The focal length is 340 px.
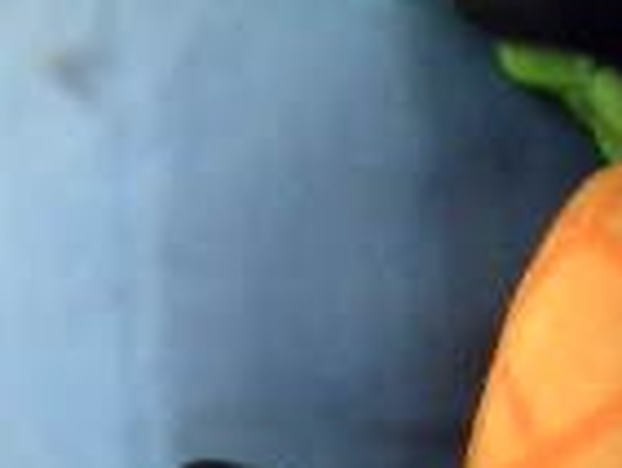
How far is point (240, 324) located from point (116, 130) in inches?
2.38

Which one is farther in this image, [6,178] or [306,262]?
[6,178]

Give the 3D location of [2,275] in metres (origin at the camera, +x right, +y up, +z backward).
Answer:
(-0.115, -0.013, -0.094)

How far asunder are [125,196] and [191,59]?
0.124 ft

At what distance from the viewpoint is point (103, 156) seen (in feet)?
0.268

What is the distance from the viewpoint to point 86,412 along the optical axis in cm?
7.8

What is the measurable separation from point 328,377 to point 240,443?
0.025m

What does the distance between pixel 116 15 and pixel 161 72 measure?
0.032 metres

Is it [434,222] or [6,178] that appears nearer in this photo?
[434,222]

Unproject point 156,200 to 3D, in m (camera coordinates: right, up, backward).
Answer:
(-0.035, 0.009, -0.076)

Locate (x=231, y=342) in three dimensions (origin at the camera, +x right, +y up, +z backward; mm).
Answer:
(-15, -23, -69)

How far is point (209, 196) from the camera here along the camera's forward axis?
0.073 m

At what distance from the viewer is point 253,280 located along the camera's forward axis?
0.227ft

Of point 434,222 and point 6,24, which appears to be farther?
point 6,24

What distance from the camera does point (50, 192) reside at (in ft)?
0.286

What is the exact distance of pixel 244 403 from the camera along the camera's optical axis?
67mm

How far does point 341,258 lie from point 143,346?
5.2cm

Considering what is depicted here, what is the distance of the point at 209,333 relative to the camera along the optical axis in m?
0.071

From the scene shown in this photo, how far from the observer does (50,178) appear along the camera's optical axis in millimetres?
88

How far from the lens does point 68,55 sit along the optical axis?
3.51 inches
